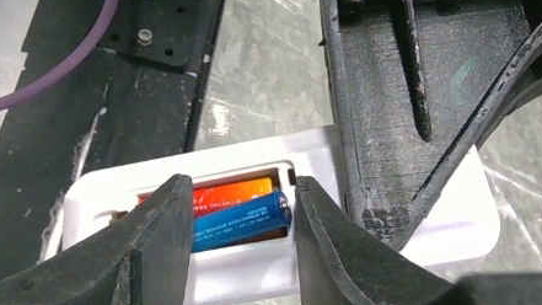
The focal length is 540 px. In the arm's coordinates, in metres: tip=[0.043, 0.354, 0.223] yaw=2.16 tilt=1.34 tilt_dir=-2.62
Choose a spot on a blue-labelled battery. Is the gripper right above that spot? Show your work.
Blue-labelled battery: pixel (261, 215)
Going straight down, the gripper lands at: (232, 198)
Gap right in the picture ≈ 0.008 m
Gap up in the picture ≈ -0.006 m
Picture right, in the arm's axes = (cos(yaw), sin(yaw)) = (cos(2.16), sin(2.16)) = (-0.556, 0.831)
Picture up, in the arm's axes = (-sin(yaw), cos(yaw)) = (-0.831, -0.556)
Move = gap right × picture right + gap up × picture up = 0.008 × (-0.556, 0.831) + (-0.006) × (-0.831, -0.556) = (0.001, 0.010) m
Goal = tip + move = (0.043, 0.354) + (0.001, 0.010) = (0.044, 0.364) m
Length of the move = √(0.001² + 0.010²) = 0.010 m
Lined up (within 0.02 m)? 0.010 < 0.02, so yes
